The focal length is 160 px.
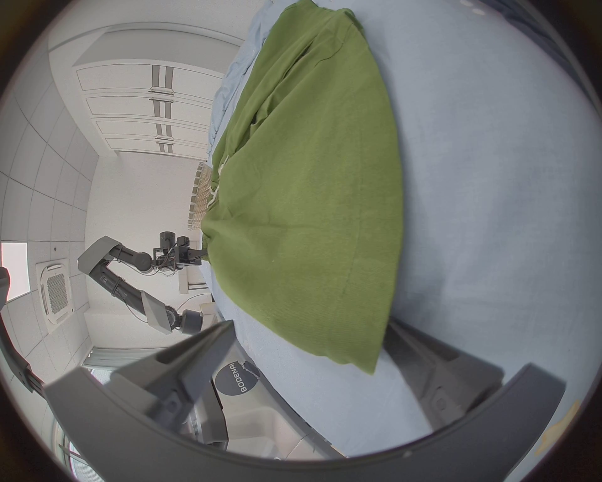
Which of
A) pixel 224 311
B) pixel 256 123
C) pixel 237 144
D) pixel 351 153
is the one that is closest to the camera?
pixel 351 153

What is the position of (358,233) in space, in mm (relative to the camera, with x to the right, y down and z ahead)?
(30, -4, 80)

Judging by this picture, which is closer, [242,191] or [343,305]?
[343,305]

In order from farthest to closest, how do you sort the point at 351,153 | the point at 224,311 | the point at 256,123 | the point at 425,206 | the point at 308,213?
1. the point at 224,311
2. the point at 256,123
3. the point at 308,213
4. the point at 351,153
5. the point at 425,206

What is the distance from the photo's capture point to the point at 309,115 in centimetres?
11.0

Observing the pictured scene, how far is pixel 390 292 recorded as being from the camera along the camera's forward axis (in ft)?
0.20

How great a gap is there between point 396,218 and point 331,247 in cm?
3.9

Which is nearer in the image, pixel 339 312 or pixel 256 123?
pixel 339 312

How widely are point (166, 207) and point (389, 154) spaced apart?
128.74 inches

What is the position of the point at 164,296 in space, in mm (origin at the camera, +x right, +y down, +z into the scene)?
(-2717, 1103, 2559)

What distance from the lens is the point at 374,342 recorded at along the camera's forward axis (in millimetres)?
62

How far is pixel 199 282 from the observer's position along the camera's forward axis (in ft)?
10.07

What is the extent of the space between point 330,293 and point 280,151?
0.13 m

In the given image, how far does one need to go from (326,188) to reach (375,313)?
0.247ft

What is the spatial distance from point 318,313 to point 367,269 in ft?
0.12

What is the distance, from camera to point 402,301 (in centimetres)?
6.5

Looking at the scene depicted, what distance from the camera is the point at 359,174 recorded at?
77 mm

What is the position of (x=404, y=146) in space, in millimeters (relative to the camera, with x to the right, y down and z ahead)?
(50, -46, 63)

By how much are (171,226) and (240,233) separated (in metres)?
3.30

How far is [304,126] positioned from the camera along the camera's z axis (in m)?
0.12

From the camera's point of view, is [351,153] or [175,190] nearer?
[351,153]

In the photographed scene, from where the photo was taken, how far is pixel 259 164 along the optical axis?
0.16 meters

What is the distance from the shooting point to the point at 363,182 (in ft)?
0.26
